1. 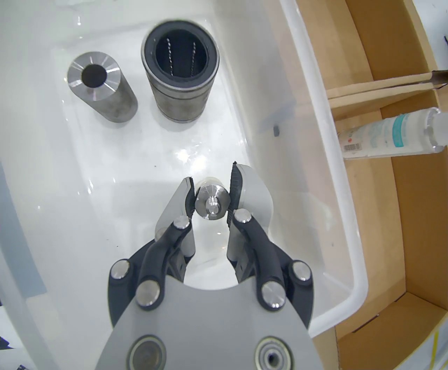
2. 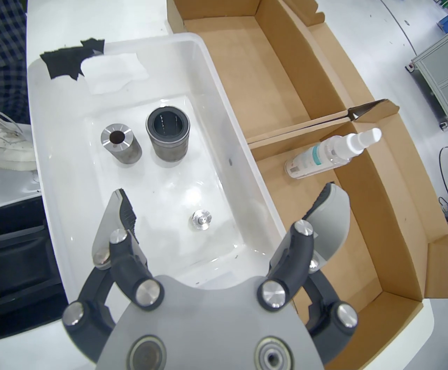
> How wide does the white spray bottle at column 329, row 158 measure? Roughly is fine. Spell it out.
four centimetres
